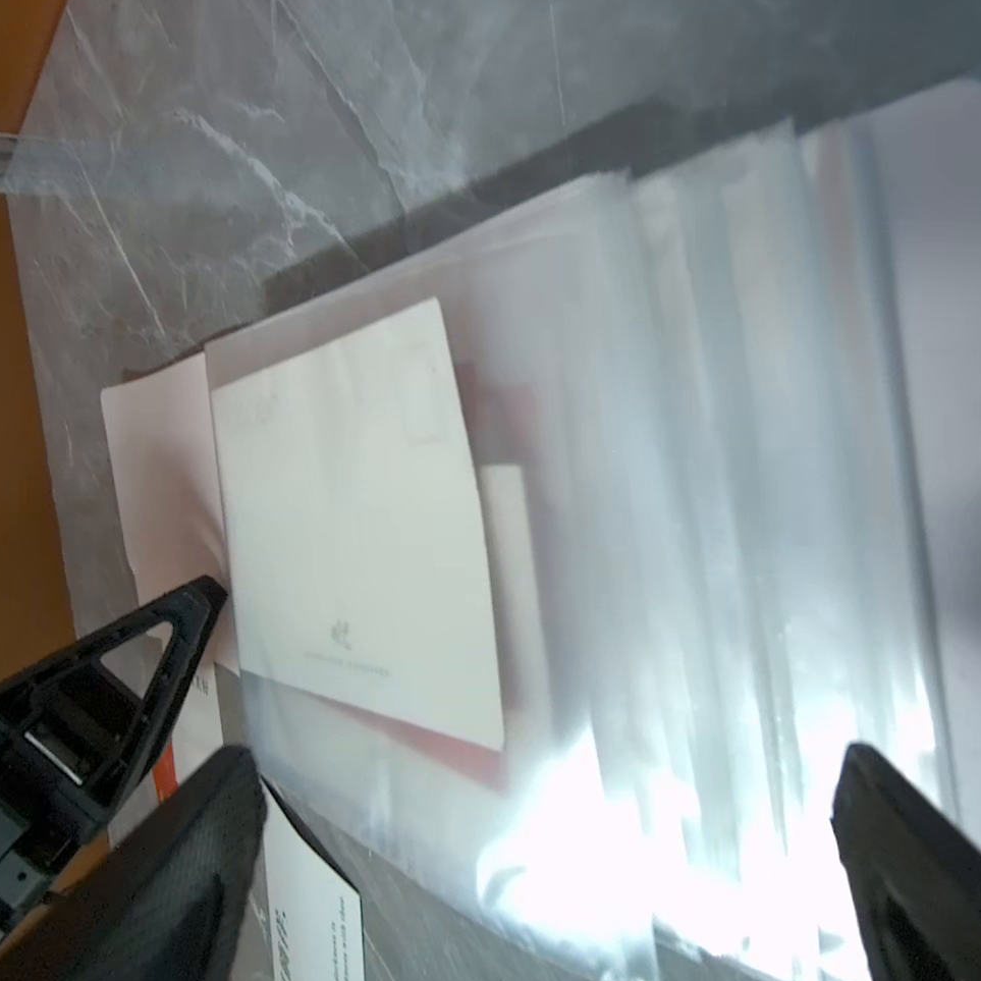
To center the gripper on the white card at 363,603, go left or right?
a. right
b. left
b. left
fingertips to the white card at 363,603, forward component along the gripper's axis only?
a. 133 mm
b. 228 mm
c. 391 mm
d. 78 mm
d. 78 mm
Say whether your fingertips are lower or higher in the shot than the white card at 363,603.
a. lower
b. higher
a. lower
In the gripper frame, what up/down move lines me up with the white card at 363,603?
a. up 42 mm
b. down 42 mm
b. down 42 mm
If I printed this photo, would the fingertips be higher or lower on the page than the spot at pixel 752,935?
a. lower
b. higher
b. higher
